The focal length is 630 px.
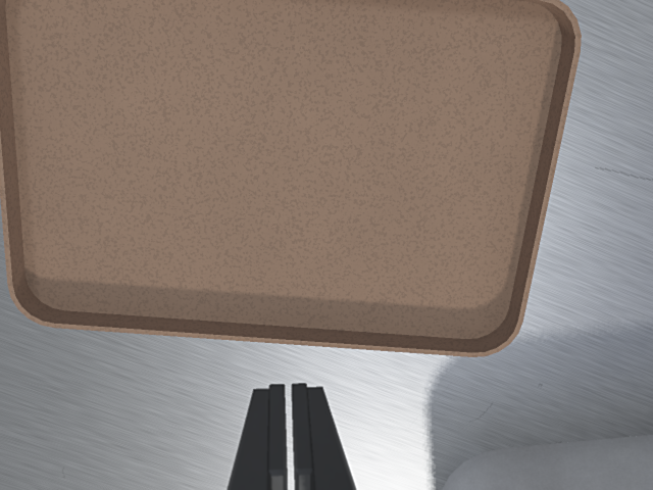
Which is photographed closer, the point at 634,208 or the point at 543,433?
the point at 634,208

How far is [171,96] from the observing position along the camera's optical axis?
0.24 meters

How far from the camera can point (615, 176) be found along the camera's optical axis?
0.27 m

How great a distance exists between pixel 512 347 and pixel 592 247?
0.06 metres

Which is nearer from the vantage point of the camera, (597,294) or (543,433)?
(597,294)

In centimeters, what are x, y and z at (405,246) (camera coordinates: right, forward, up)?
(3.3, 26.9, -0.1)

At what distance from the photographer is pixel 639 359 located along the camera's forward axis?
0.29 metres

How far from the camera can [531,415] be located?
0.30 m

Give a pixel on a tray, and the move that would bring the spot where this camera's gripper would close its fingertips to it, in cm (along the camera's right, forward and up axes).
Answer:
(280, 165), offset (-1.3, 16.1, 5.7)

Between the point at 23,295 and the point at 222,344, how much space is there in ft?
0.29

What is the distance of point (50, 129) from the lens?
0.811 ft

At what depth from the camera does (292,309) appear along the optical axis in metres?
0.28

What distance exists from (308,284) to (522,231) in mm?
92

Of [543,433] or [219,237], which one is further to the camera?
[543,433]

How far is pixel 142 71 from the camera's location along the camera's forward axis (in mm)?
242

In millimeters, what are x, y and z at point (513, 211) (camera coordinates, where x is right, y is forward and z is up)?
(77, 266, 14)

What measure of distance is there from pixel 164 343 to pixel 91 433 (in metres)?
0.06

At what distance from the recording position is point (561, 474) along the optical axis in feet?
0.94
